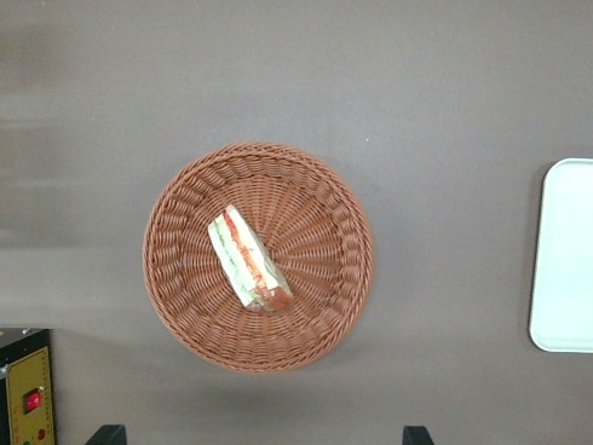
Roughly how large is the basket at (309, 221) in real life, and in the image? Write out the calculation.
True span ≈ 29.0 cm
Edge pixels: (143, 257), (373, 257)
Apparent span = 373 - 143 = 230 px
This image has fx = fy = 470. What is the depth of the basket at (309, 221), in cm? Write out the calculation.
Distance from the camera = focal length × true span / apparent span = 470 × 29.0 / 230 = 59.3 cm
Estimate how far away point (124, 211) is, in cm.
63.9
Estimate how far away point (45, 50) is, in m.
0.612
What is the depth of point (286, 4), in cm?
60.4
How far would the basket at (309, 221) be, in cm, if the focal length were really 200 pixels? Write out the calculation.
Distance from the camera = focal length × true span / apparent span = 200 × 29.0 / 230 = 25.2 cm
